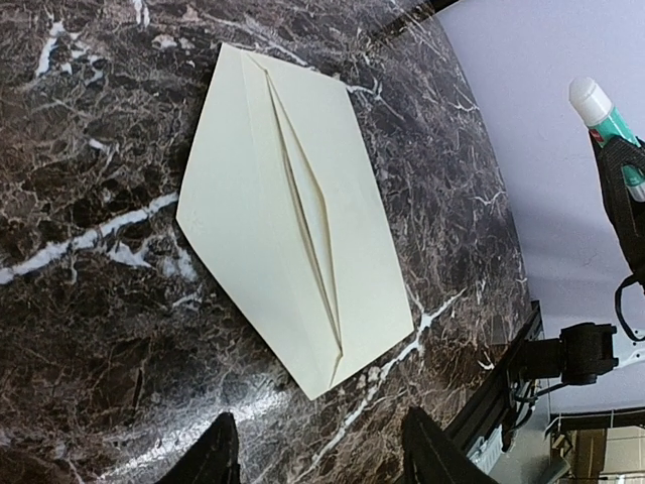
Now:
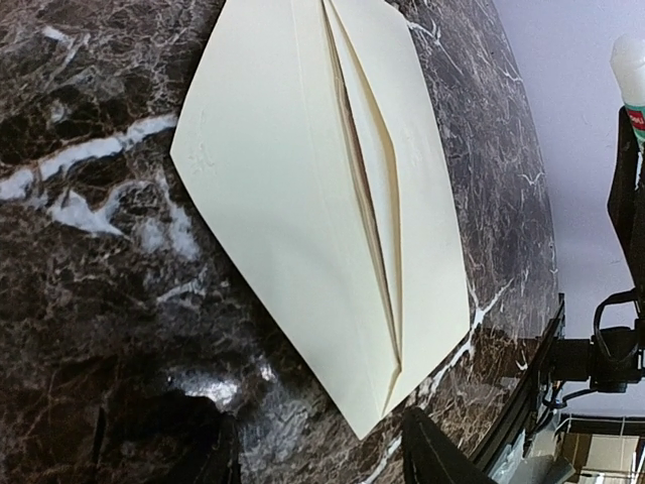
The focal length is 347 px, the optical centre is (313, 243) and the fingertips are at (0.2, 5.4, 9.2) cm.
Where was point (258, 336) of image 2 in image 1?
[236, 327]
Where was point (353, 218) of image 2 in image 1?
[299, 251]
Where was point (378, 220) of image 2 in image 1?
[319, 250]
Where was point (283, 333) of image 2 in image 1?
[253, 326]
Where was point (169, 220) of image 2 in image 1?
[178, 257]
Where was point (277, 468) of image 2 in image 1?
[254, 422]
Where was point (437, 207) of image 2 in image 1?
[370, 236]
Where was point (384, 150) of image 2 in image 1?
[319, 200]
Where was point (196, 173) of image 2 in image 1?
[191, 229]
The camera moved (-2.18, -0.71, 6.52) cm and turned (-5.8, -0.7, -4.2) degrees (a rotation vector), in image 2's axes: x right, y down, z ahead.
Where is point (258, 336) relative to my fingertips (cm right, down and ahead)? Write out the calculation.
In image 1: (236, 327)
Lens distortion: small
Without the rotation = (236, 327) rotated by (5.8, 0.7, 4.2) degrees = (237, 285)
Shift in y = 285 - 336 = -51 px
Pixels from centre = 285 - 243 = 42 px
Depth = (focal length * move down - pixels from centre * move ahead) / shift = (347 * (-0.71) - 42 * 6.52) / (-51) = (-246.37 - 273.84) / (-51) = -520.21 / (-51) = 10.2 cm
Right of the camera = (x - centre x) * depth / focal length = (258 - 313) * 10.2 / 347 = -1.6 cm
Down from the camera = (y - centre y) * depth / focal length = (336 - 243) * 10.2 / 347 = 2.7 cm
From the fingertips = (right, down, depth) - fingertips = (-1.6, 2.7, 10.2) - (0.2, 5.4, 9.2) = (-1.8, -2.7, 1.0) cm
Between the fingers? no
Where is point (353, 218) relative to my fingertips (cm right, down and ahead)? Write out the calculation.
In image 1: (299, 251)
Lens distortion: small
Without the rotation = (299, 251) rotated by (5.8, 0.7, 4.2) degrees = (304, 215)
Shift in x = 304 - 353 = -49 px
Pixels from centre = 304 - 313 = -9 px
Depth = (focal length * move right - pixels from centre * move ahead) / shift = (347 * (-2.18) - (-9) * 6.52) / (-49) = (-756.46 - (-58.68)) / (-49) = -697.78 / (-49) = 14.2 cm
Right of the camera = (x - centre x) * depth / focal length = (353 - 313) * 14.2 / 347 = 1.6 cm
Down from the camera = (y - centre y) * depth / focal length = (218 - 243) * 14.2 / 347 = -1.0 cm
From the fingertips = (right, down, depth) - fingertips = (1.6, -1.0, 14.2) - (0.2, 5.4, 9.2) = (1.4, -6.4, 5.0) cm
Between the fingers? no
